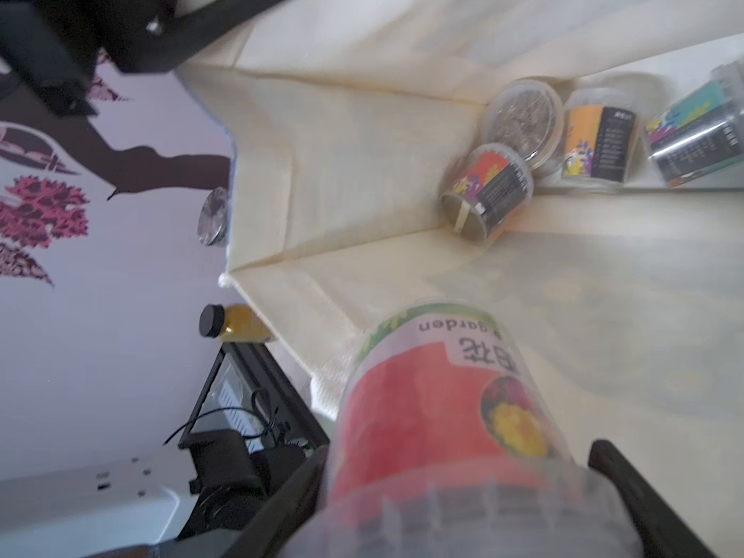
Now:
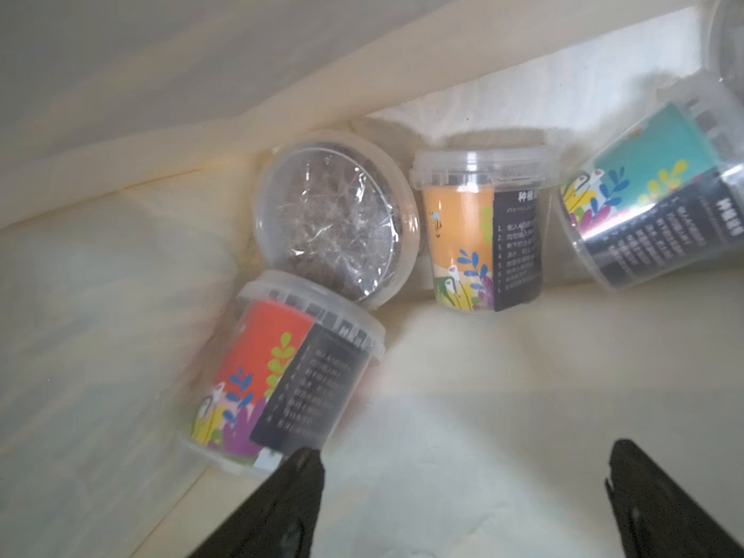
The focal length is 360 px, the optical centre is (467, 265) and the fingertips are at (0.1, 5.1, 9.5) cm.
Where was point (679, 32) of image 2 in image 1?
[738, 45]
